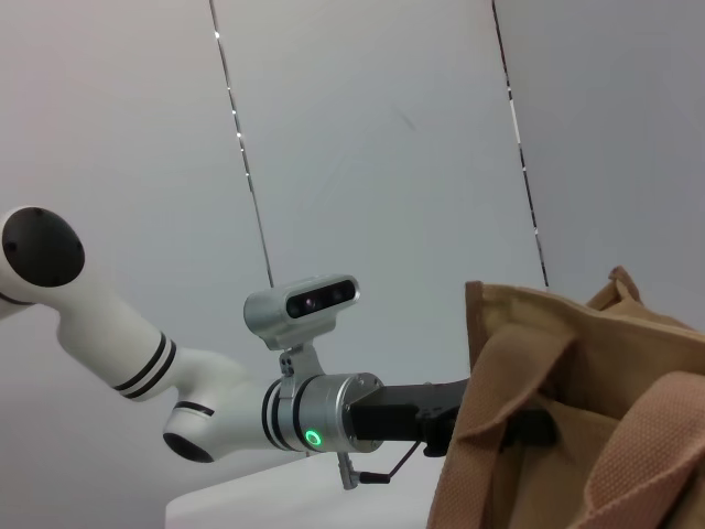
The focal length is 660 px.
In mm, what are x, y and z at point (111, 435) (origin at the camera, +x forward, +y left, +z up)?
(859, 317, -217)

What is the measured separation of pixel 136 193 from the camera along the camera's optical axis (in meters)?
0.868

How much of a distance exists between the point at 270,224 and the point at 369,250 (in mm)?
146

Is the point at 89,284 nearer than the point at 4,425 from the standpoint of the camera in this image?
Yes

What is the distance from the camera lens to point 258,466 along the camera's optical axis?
0.909 metres

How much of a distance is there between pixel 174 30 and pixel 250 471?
0.592 metres

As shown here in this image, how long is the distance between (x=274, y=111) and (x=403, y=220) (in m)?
0.237

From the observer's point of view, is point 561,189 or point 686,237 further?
point 561,189

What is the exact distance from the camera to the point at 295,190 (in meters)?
0.922

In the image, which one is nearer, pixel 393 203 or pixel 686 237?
pixel 686 237

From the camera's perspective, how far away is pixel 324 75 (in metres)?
0.929

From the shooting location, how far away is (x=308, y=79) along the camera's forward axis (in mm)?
923

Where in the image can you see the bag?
(573, 419)

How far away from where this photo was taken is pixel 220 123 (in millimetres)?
893

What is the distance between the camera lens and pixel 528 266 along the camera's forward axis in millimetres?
1019

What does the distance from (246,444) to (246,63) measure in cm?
53.2

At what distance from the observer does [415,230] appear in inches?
38.21

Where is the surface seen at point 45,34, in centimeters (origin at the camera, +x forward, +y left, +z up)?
(83.8, 39.1, 28.8)
